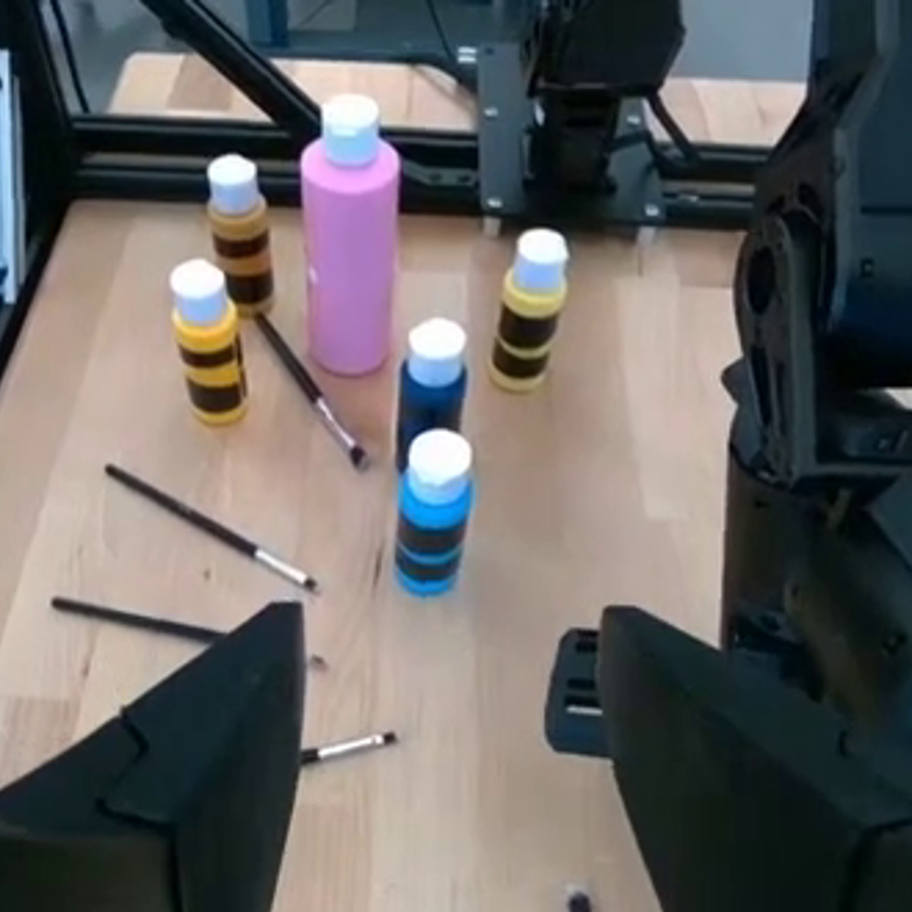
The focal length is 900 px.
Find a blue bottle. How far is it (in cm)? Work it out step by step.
Location: (440, 457)
Opposite edges: (400, 510), (469, 514)
Size in pixels = √((469 - 400)² + (514 - 510)²) = 69 px
True size ≈ 3.1 cm
Distance from the camera = focal length · true size / size in pixels = 900 · 3.1 / 69 = 40.4 cm
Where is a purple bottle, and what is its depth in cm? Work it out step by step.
Location: (346, 161)
Opposite edges: (308, 234), (396, 234)
Size in pixels = 396 - 308 = 88 px
True size ≈ 4.6 cm
Distance from the camera = focal length · true size / size in pixels = 900 · 4.6 / 88 = 47.0 cm
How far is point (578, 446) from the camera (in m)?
0.519
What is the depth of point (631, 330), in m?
0.574
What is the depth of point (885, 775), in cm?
6.6
